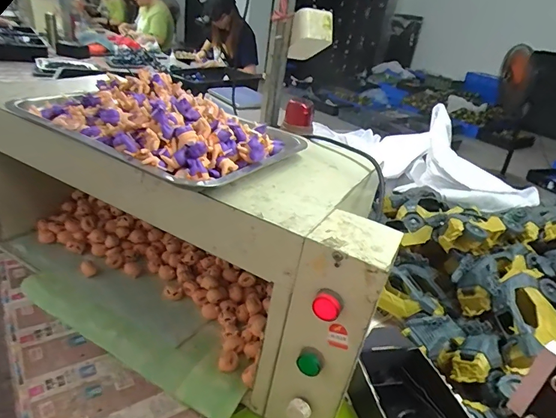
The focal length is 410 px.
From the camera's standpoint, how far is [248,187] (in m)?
0.473

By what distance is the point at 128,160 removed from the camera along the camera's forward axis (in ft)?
1.479

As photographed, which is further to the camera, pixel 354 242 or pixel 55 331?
pixel 55 331

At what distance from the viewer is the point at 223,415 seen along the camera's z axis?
0.517 m

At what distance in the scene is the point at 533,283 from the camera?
60.8 cm

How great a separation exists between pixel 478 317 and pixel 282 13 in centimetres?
77.2

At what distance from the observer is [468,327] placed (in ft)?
2.014

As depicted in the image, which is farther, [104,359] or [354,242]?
[104,359]

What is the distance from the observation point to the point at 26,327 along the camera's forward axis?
0.596 m

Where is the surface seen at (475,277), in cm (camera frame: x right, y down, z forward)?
(32.1, 11.1, 66.5)

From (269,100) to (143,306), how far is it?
2.129ft

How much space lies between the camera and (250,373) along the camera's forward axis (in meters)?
0.544

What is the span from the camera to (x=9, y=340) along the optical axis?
57.1cm

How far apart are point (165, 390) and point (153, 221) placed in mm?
233

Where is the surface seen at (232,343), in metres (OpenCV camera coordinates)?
(-0.068, 0.199, 0.596)

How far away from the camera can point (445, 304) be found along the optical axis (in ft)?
2.325

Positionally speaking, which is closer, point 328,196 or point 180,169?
point 180,169

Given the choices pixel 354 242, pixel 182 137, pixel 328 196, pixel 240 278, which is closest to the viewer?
pixel 354 242

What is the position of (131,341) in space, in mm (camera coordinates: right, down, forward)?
(-218, 197, 595)

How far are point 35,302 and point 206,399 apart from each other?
32.8 cm

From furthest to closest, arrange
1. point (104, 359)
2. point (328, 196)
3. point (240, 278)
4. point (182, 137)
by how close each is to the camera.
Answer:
point (240, 278), point (104, 359), point (328, 196), point (182, 137)

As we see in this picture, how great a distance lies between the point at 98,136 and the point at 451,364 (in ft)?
1.925

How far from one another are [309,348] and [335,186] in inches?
7.92
